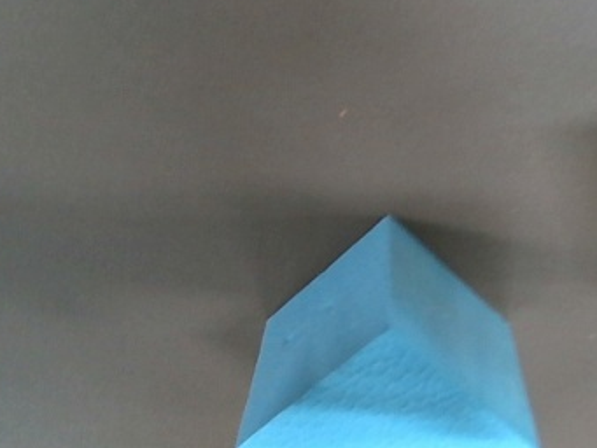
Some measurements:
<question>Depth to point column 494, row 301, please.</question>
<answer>approx. 223 millimetres</answer>
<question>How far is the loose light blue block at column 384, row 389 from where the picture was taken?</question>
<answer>approx. 171 millimetres</answer>
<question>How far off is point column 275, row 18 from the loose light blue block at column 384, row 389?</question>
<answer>approx. 105 millimetres</answer>
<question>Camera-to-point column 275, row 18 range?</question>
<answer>approx. 191 millimetres</answer>
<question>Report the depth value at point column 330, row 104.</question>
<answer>approx. 200 millimetres</answer>
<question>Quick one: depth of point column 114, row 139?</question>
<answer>approx. 215 millimetres</answer>
